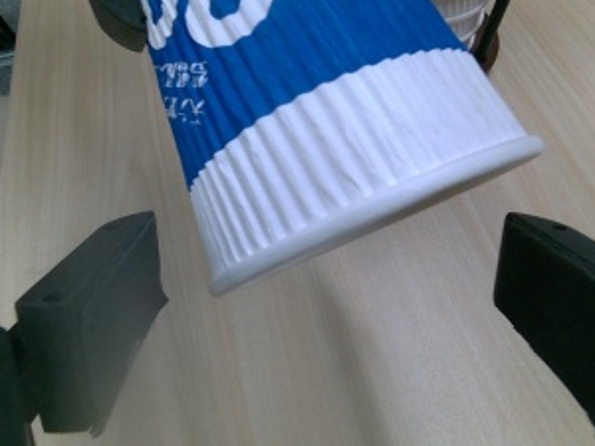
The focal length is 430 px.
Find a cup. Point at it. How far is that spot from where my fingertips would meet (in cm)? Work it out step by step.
Where the fingertips would meet: at (323, 232), depth ≈ 11.2 cm
Cup: at (344, 121), depth ≈ 6.7 cm
Ahead = object depth − fingertip depth = 6.7 − 11.2 = -4.5 cm
Right of the fingertips ≈ 0.0 cm
Down from the fingertips ≈ -2.0 cm
Straight-line distance = √(ahead² + right² + down²) = √((-4.5)² + 0.0² + (-2.0)²) = 4.9 cm
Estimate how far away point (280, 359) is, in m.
0.175
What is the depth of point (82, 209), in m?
0.214
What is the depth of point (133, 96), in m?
0.252
